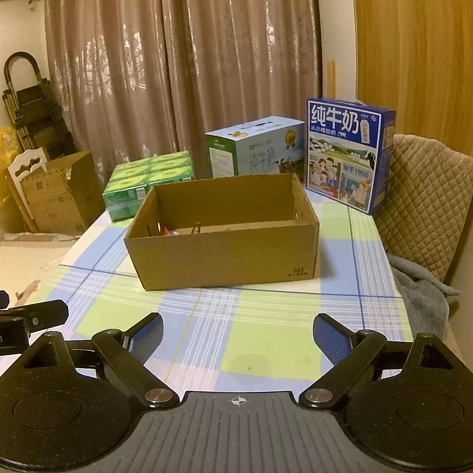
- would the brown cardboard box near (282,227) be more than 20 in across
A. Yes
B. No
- B
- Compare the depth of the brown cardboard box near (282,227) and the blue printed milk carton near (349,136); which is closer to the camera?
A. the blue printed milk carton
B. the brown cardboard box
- B
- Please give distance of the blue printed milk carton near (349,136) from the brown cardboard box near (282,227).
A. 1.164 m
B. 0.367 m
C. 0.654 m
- B
